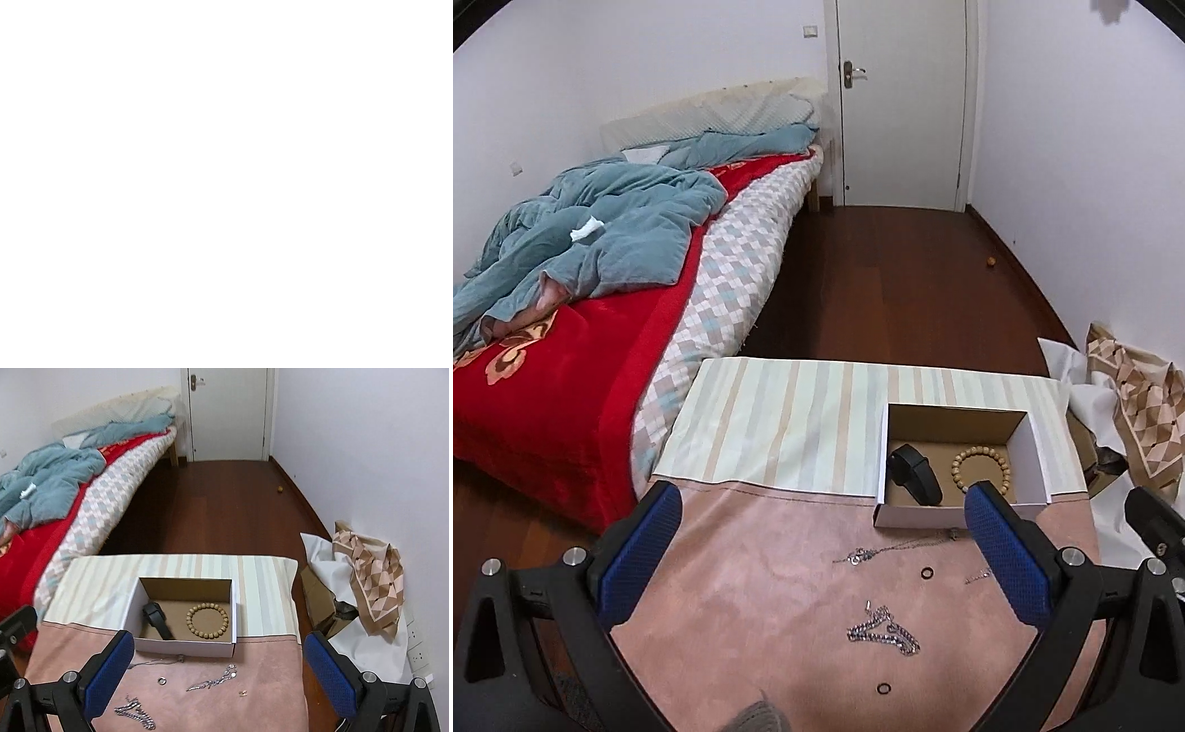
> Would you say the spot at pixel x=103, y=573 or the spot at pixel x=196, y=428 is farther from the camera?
The farther one is the spot at pixel x=196, y=428.
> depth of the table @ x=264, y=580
Maybe 454 millimeters.
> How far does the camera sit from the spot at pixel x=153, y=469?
I'd say 2152 millimeters.
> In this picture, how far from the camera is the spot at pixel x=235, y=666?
Estimated at 316 millimeters.
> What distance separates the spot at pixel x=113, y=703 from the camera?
That's 246 millimeters.
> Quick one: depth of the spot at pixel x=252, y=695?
Close to 276 millimeters.
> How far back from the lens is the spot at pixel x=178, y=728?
The camera is 229 millimeters from the spot at pixel x=178, y=728.
